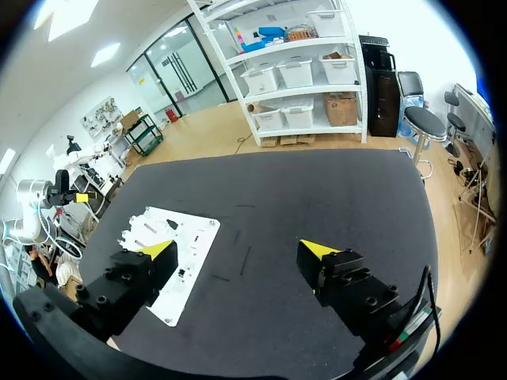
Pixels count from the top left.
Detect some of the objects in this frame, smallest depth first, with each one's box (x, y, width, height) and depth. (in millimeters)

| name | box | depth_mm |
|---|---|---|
| white plastic bin | [319, 56, 37, 28] | 835 |
| blue plastic object | [241, 40, 25, 13] | 968 |
| white plastic bin | [276, 56, 37, 32] | 1005 |
| brown cardboard box | [324, 92, 33, 35] | 1099 |
| white plastic bin | [241, 63, 38, 32] | 1144 |
| white plastic bin | [281, 97, 33, 32] | 1266 |
| brown cardboard box | [297, 135, 18, 9] | 1436 |
| white plastic bin | [252, 108, 32, 23] | 1446 |
| brown cardboard box | [280, 135, 18, 10] | 1510 |
| brown cardboard box | [261, 137, 17, 10] | 1630 |
| brown cardboard box | [120, 111, 19, 20] | 2532 |
| red fire extinguisher | [165, 108, 13, 15] | 3207 |

